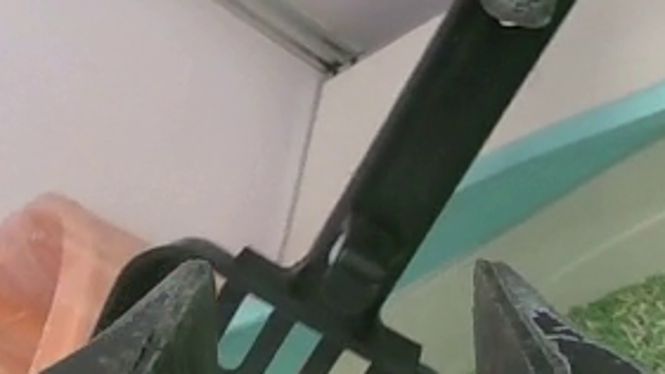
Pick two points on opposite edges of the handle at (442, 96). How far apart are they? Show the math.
True size: about 2.1 cm
Opposite edges: (412, 77), (493, 129)
Size in pixels = sqrt((493 - 412)^2 + (129 - 77)^2) = 96 px
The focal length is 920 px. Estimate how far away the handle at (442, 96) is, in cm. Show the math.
Distance from the camera = focal length * true size / size in pixels = 920 * 2.1 / 96 = 20.1 cm
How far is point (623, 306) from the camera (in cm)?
48.8
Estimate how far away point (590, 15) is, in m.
0.662
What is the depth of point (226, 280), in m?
0.229
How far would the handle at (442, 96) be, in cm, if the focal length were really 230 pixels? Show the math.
Distance from the camera = focal length * true size / size in pixels = 230 * 2.1 / 96 = 5.0 cm
